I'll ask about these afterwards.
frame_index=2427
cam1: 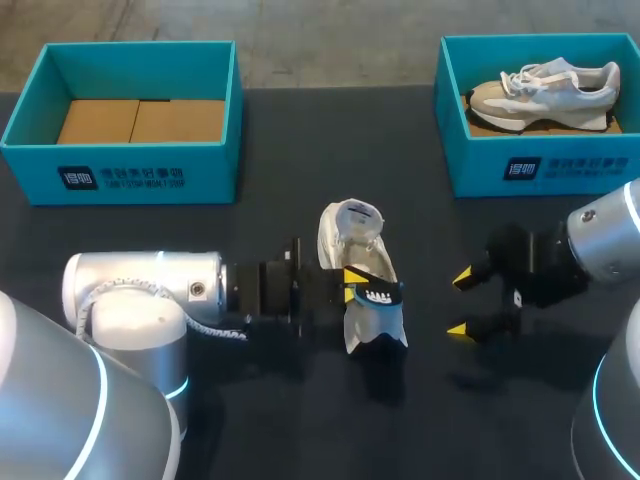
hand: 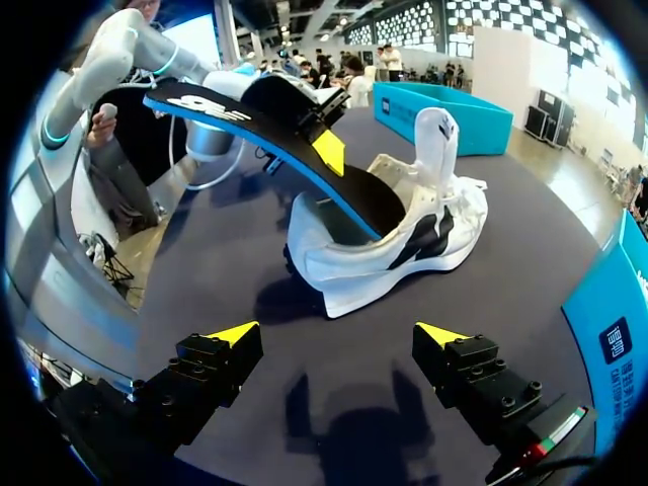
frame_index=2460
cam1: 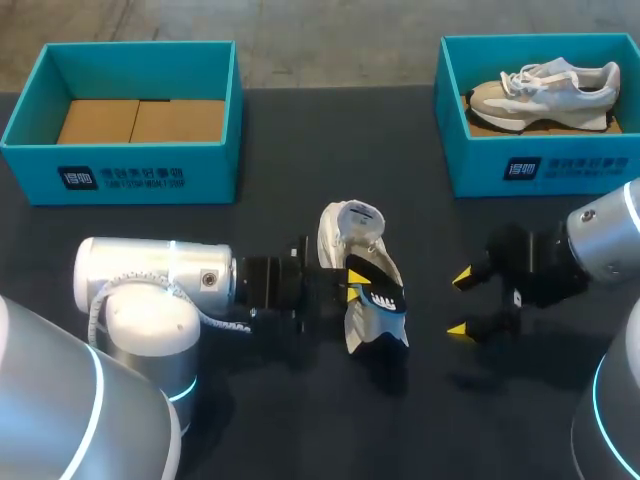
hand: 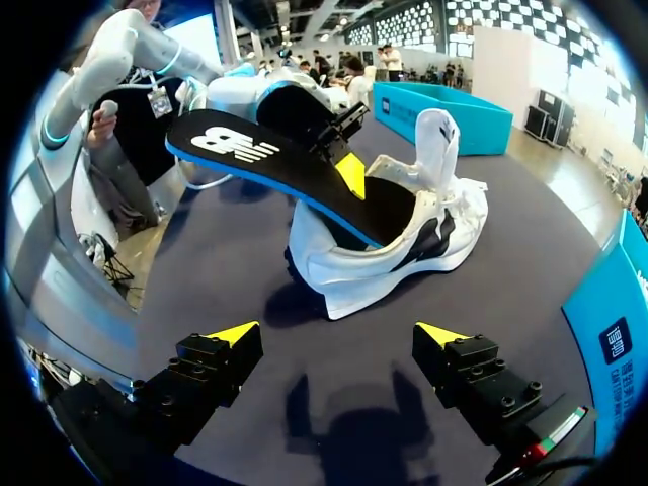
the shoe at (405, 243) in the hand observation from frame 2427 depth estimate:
18 centimetres
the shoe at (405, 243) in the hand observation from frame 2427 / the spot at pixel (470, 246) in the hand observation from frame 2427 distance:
12 centimetres
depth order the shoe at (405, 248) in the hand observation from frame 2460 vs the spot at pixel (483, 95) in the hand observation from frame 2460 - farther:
the spot at pixel (483, 95) in the hand observation from frame 2460
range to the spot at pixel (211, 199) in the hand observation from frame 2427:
42 centimetres
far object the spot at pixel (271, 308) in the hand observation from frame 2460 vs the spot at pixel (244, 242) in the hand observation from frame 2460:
the spot at pixel (244, 242) in the hand observation from frame 2460
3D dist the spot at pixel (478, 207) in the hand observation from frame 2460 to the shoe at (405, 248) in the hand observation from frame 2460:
13 centimetres
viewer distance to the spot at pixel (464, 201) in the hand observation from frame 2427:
21 centimetres
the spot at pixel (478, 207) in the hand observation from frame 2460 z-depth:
22 centimetres
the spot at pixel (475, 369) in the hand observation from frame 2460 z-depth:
6 centimetres
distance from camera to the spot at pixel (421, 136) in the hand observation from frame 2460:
19 centimetres
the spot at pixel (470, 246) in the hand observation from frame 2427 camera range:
24 centimetres
